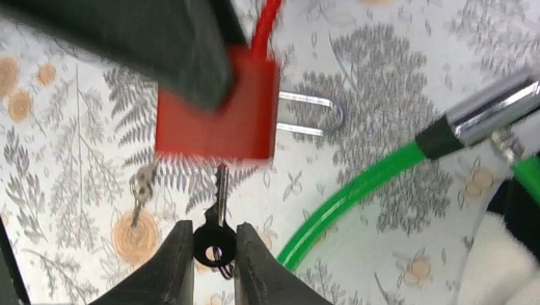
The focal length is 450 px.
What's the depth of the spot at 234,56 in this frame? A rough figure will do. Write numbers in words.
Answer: Twelve centimetres
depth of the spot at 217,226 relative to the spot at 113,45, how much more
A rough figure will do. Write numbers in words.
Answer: Two centimetres
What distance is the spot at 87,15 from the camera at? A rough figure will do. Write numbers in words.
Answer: Twelve centimetres
